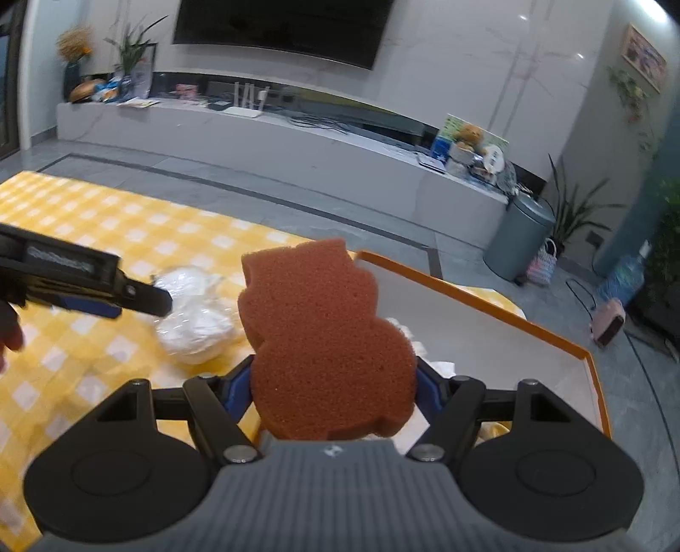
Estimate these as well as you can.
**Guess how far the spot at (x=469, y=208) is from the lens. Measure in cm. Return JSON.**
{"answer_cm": 150.4}

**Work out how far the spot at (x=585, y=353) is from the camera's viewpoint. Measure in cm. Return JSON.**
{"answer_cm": 26.9}

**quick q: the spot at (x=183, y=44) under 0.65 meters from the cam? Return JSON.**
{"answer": false}

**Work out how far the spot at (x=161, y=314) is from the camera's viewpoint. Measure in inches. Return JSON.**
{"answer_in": 7.6}

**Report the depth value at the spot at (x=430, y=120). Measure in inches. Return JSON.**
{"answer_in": 59.0}

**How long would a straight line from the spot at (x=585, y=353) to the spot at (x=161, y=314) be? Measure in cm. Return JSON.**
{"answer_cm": 40.6}

